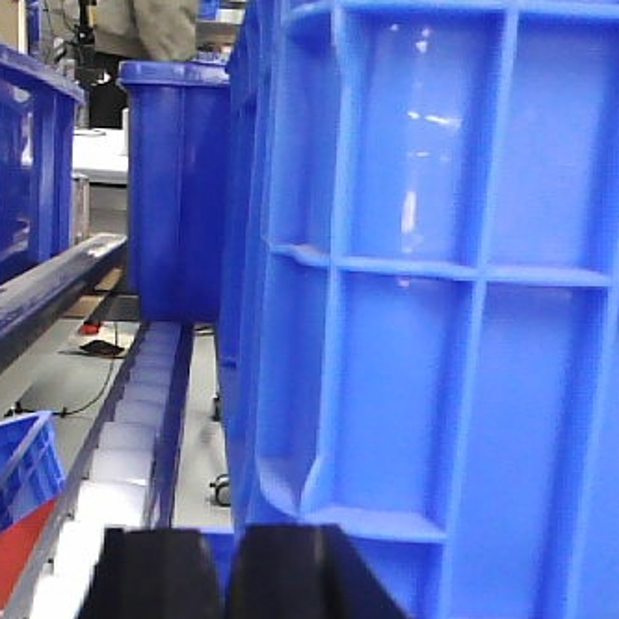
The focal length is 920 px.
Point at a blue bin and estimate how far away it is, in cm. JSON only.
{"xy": [175, 99], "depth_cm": 58.4}
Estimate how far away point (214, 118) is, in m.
0.58
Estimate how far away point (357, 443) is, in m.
0.20
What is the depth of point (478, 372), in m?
0.20
